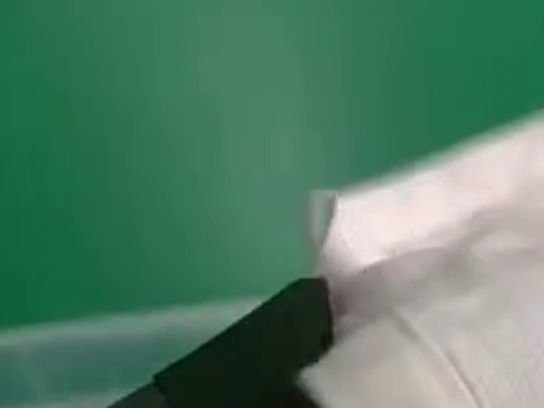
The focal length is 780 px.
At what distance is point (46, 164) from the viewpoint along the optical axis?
0.253 m

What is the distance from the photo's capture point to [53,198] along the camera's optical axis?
0.819 feet

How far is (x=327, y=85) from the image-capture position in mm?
272

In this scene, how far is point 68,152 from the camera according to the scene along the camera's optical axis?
0.255m

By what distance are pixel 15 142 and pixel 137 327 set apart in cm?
6.8

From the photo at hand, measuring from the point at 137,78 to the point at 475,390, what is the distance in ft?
0.668

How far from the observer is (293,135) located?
0.870ft

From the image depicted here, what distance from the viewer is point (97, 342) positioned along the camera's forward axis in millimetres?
239

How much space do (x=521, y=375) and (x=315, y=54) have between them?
20.7 cm

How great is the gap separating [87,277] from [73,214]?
2.0cm

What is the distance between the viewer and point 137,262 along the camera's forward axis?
247 mm

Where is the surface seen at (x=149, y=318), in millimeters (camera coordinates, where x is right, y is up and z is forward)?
(-35, -34, 243)

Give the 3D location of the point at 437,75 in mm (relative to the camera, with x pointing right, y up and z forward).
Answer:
(61, 47, 279)

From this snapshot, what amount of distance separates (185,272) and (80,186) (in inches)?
1.63

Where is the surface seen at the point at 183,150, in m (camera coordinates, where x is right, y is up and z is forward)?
(-0.027, 0.017, 0.259)

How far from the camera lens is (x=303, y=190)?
26.0cm

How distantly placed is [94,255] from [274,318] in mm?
161

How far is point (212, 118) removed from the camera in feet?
0.865
